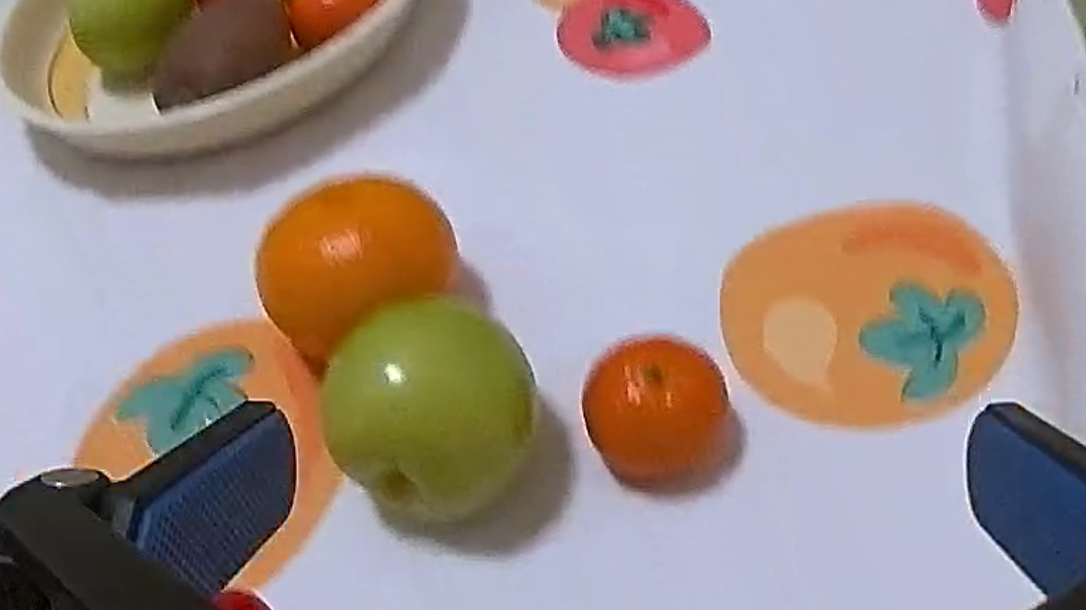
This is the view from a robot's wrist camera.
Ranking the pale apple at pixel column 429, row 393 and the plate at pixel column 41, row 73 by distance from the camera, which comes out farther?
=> plate
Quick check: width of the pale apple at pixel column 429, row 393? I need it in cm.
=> 5.4
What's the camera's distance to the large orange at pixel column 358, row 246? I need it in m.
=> 0.278
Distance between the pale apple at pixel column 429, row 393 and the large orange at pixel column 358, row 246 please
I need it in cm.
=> 5.7
